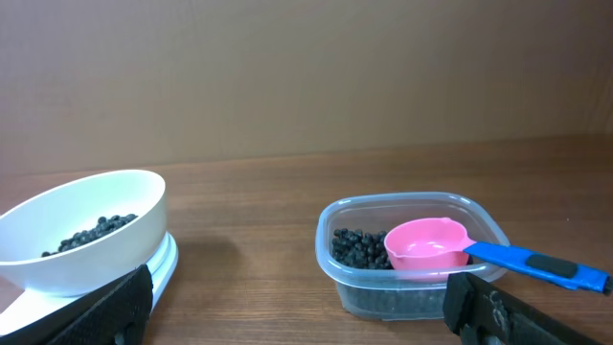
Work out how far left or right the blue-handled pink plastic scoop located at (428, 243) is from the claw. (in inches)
Around 4.6 in to the right.

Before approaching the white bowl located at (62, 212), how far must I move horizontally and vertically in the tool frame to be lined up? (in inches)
Move 11.4 in to the left and 4.9 in down.

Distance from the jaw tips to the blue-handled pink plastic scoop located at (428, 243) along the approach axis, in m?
That'd be 0.168 m.

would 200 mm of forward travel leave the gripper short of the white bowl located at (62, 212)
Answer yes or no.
yes

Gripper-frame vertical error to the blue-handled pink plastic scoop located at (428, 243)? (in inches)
Go 4.5 in down.

